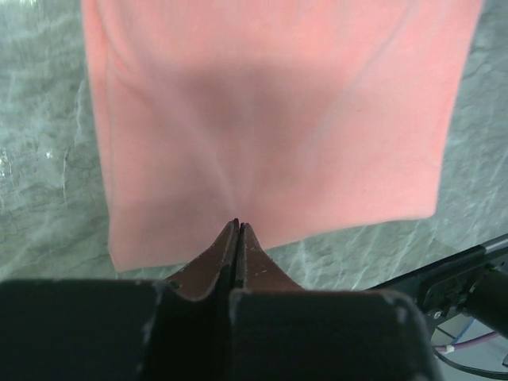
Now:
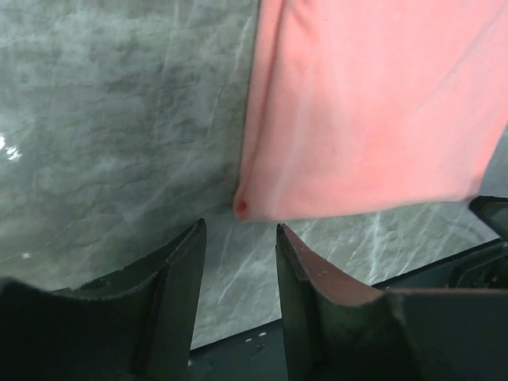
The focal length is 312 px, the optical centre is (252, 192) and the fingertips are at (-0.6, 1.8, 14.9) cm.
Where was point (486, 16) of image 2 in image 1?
[380, 35]
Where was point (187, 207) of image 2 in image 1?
[59, 262]
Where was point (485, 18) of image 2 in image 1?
[378, 38]
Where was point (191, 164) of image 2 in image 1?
[52, 224]
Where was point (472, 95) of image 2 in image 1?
[386, 114]
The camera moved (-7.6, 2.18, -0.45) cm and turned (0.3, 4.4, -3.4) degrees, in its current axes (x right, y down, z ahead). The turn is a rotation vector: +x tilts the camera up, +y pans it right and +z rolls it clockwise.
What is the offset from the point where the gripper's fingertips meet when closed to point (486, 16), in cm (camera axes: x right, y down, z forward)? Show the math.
Match in image 1: (380, 35)
Lens distortion: small
Corrected for the turn = (380, 35) rotated by (-0.3, -4.4, 3.4) degrees = (361, 48)
Parallax in x = 361 - 486 = -125 px
Pixels from centre = 361 - 252 = 109 px
Depth = (focal length * move right - pixels from centre * move ahead) / parallax = (312 * (-7.6) - 109 * (-0.45)) / (-125) = (-2371.2 - (-49.05)) / (-125) = -2322.15 / (-125) = 18.6 cm
Right of the camera ~ 14.1 cm
Down from the camera ~ -10.6 cm
Offset = (right, down, depth) - fingertips = (14.1, -10.6, 18.6) - (-0.6, 1.8, 14.9) = (14.7, -12.4, 3.7) cm
Would closing now pinch that exact spot? no
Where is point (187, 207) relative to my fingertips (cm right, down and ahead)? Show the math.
Match in image 1: (59, 262)
Lens distortion: small
Corrected for the turn = (59, 262) rotated by (-0.3, -4.4, 3.4) degrees = (20, 255)
Parallax in x = 20 - 187 = -167 px
Pixels from centre = 20 - 252 = -232 px
Depth = (focal length * move right - pixels from centre * move ahead) / parallax = (312 * (-7.6) - (-232) * (-0.45)) / (-167) = (-2371.2 - 104.4) / (-167) = -2475.6 / (-167) = 14.8 cm
Right of the camera = (x - centre x) * depth / focal length = (187 - 252) * 14.8 / 312 = -3.1 cm
Down from the camera = (y - centre y) * depth / focal length = (207 - 192) * 14.8 / 312 = 0.7 cm
Offset = (right, down, depth) - fingertips = (-3.1, 0.7, 14.8) - (-0.6, 1.8, 14.9) = (-2.5, -1.1, -0.1) cm
Would closing now pinch that exact spot? maybe
